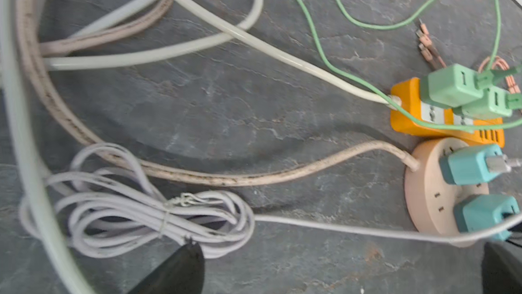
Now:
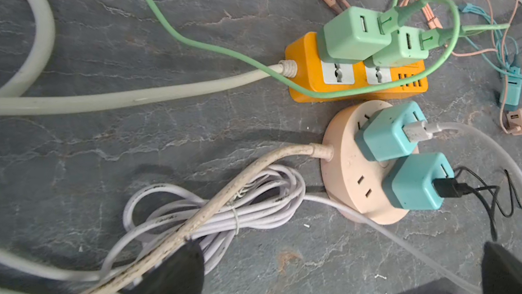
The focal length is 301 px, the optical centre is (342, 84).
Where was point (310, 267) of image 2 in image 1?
[388, 268]
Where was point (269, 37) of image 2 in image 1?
[381, 76]
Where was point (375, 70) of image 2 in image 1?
[461, 118]
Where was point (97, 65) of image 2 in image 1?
[280, 74]
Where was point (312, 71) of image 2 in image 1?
[413, 106]
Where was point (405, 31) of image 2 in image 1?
[494, 90]
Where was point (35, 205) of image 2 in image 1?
[239, 154]
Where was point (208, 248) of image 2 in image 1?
[327, 220]
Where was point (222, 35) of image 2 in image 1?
[351, 68]
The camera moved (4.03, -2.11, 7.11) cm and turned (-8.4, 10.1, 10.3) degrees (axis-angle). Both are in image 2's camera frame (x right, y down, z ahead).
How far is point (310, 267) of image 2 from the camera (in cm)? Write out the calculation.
Same point in image 1: (388, 268)
Lens distortion: small, but non-square pixels can throw off triangulation
Depth ≈ 23.0 cm
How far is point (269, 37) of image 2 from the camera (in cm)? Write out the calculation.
Same point in image 1: (381, 76)
Lens distortion: small
Corrected for the turn = (381, 76) rotated by (8.4, -10.1, -10.3) degrees = (322, 30)
Disparity in x = 322 - 269 = 53 px
Pixels from centre = 322 - 342 = -20 px
Depth = (focal length * move right - pixels from centre * move ahead) / disparity = (301 * 4.03 - (-20) * 7.11) / 53 = (1213.03 - (-142.2)) / 53 = 1355.23 / 53 = 25.6 cm
